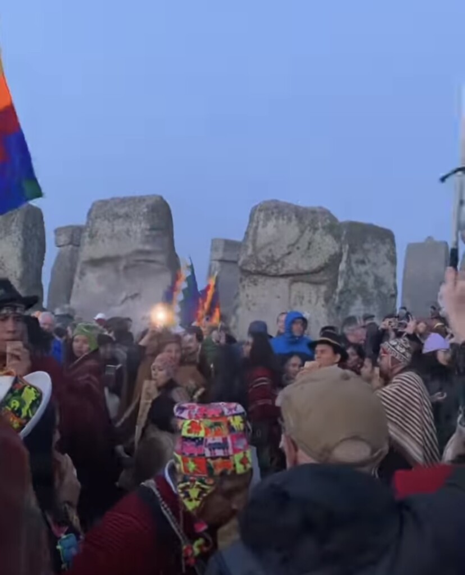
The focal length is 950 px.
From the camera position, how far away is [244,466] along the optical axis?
2830 mm

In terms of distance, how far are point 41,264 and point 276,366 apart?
11120mm

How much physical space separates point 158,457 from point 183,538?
5.79 ft

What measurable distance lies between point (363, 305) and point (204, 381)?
11671 mm

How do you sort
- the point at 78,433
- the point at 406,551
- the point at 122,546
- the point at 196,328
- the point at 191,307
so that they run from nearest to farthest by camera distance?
the point at 406,551
the point at 122,546
the point at 78,433
the point at 196,328
the point at 191,307

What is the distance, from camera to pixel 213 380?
21.5ft

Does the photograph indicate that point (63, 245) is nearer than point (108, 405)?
No

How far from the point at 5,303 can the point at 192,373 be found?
7.26 ft

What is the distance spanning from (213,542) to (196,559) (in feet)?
0.23

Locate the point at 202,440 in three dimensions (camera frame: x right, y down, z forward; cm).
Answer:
(-9, 45, 281)

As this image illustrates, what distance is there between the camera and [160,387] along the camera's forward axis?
5641 millimetres

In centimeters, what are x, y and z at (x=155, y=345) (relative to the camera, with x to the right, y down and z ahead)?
(-52, 38, 636)

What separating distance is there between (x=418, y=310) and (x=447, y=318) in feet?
61.9

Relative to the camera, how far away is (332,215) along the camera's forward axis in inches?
610

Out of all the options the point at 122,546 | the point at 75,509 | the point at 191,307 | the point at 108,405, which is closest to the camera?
the point at 122,546

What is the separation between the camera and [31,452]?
3336 millimetres

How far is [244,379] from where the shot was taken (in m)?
6.38

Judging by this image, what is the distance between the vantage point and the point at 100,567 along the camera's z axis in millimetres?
2744

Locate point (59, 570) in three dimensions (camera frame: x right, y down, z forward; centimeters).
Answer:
(-57, 93, 313)

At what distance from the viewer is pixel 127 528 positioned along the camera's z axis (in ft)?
9.02

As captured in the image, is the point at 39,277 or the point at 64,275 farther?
the point at 64,275

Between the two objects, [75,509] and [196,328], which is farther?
[196,328]

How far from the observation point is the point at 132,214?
53.3ft
